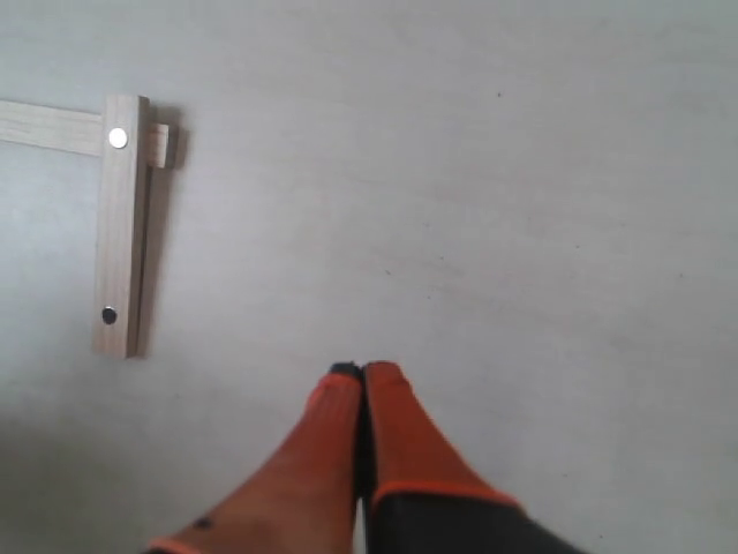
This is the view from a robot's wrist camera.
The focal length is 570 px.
- depth of the point at (311, 347)
- 23.3 centimetres.
- I want to know how far the point at (240, 233) is from the point at (311, 347).
- 5.7 centimetres.
- Is the point at (610, 352) more distant from the camera than 30 centimetres? Yes or no?
- No.
- How far away from the viewer does the point at (404, 60) sit?
- 22.1 centimetres.
